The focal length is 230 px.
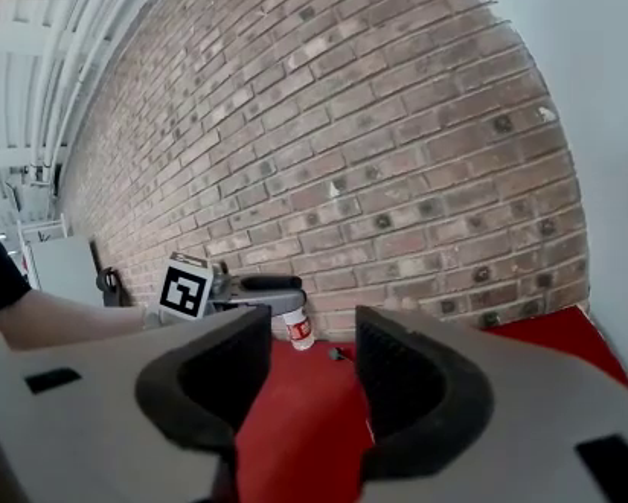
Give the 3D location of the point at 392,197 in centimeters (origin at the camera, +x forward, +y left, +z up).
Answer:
(49.2, -17.6, 11.5)

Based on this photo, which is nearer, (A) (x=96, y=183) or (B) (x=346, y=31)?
(B) (x=346, y=31)

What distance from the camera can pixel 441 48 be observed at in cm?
33.2

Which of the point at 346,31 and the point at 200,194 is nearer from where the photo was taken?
the point at 346,31

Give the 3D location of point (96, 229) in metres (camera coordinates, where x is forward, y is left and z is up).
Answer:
(1.496, 1.776, 0.081)

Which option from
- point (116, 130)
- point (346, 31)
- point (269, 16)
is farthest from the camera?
point (116, 130)

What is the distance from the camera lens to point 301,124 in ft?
1.716

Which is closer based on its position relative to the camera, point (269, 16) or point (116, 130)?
point (269, 16)

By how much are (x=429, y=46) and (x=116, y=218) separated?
1760 millimetres

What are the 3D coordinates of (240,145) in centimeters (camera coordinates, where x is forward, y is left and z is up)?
(62.2, 22.3, 30.9)

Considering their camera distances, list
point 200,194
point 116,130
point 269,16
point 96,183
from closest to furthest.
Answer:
point 269,16 → point 200,194 → point 116,130 → point 96,183

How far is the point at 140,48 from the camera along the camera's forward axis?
0.725 m

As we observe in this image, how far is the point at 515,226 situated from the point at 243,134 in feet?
2.402

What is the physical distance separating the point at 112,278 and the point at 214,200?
1317mm

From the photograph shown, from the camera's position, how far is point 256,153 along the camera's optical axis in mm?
605

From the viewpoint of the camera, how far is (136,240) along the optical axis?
1.117m

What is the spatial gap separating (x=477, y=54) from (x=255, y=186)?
2.129 feet

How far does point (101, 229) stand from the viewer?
142.7cm

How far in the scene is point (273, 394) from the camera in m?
0.532

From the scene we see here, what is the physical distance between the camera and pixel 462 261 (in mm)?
472

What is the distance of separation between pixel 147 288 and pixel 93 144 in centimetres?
120.7

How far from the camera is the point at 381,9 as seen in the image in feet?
1.119

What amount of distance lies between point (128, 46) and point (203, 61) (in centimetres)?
86.2
